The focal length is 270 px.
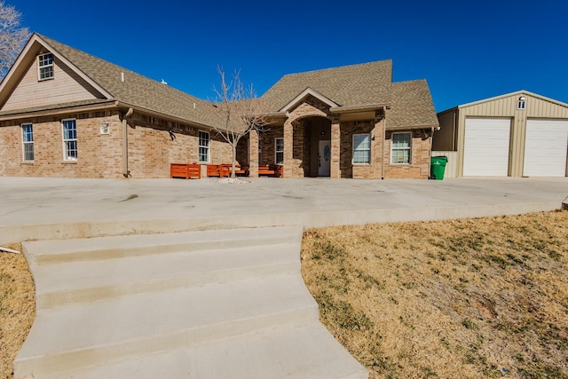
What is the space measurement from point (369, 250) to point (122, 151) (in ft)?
38.1

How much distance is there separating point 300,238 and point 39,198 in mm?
6156

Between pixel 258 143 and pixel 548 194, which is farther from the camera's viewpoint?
pixel 258 143

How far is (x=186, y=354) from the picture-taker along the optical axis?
211cm

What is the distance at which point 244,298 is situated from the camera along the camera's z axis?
2615 millimetres

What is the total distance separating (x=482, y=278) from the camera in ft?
11.2

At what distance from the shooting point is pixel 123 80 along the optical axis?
44.3 feet

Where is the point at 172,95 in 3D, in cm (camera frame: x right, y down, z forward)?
(-689, -582, 1642)

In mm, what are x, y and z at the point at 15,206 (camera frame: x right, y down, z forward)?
(-4909, 308, 4852)

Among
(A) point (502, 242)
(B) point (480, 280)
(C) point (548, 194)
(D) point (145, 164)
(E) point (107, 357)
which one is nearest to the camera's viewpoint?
(E) point (107, 357)

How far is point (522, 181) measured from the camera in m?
12.6

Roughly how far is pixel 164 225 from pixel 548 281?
497cm

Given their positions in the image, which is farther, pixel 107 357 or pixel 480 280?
pixel 480 280

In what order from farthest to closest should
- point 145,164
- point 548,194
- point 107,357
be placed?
point 145,164, point 548,194, point 107,357

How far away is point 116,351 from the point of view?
6.60ft

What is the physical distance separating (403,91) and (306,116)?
7505 millimetres

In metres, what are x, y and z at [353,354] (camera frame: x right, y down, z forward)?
(0.61, 1.45, 2.34)

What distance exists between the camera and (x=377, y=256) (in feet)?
12.2

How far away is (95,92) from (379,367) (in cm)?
1493

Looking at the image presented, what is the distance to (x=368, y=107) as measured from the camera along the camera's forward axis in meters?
12.8

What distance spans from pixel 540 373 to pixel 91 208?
6.12 metres

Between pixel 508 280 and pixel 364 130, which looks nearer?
pixel 508 280

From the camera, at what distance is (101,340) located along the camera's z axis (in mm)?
2023
